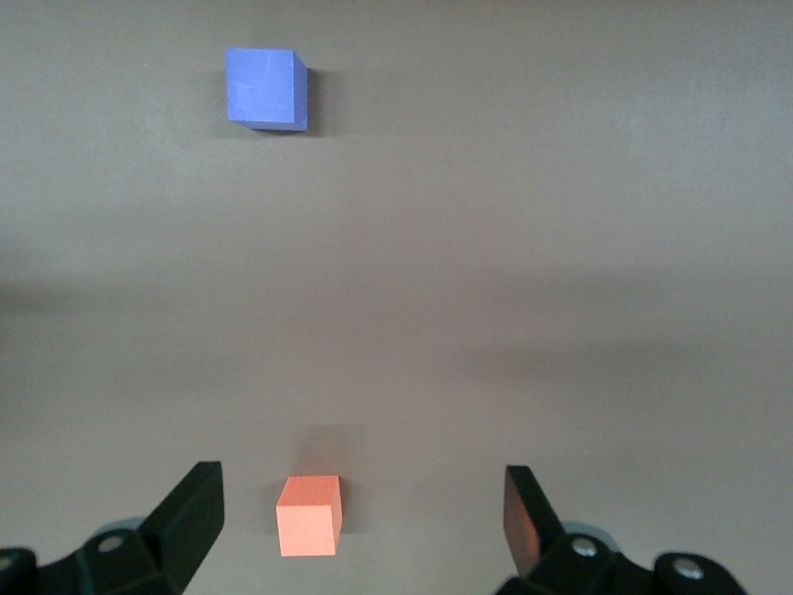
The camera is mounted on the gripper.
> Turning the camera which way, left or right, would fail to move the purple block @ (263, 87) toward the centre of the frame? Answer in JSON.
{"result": "right"}
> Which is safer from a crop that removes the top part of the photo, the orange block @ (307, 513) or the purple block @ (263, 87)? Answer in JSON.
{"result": "the orange block"}
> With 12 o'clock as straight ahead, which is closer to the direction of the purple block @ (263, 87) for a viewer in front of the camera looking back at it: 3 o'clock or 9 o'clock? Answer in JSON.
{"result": "3 o'clock"}
